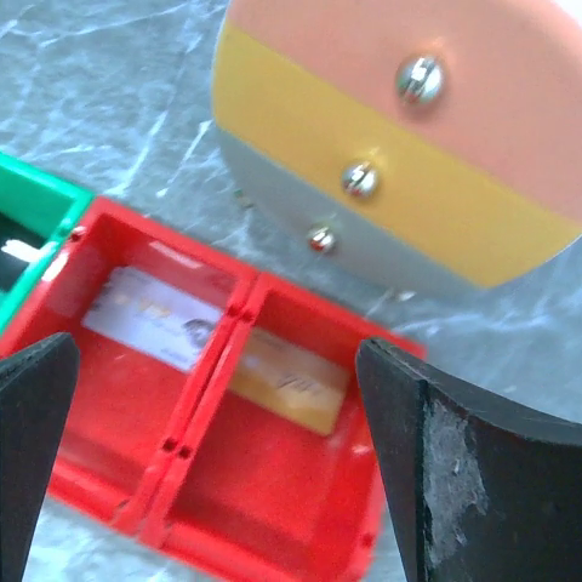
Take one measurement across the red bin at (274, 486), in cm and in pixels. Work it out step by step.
Real size ≈ 18.0 cm
Opposite edges: (141, 542), (264, 273)
Apparent size = √((264 − 141)² + (542 − 273)²) = 296 px
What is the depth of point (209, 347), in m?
0.29
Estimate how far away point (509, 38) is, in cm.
19.0
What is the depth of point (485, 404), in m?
0.09
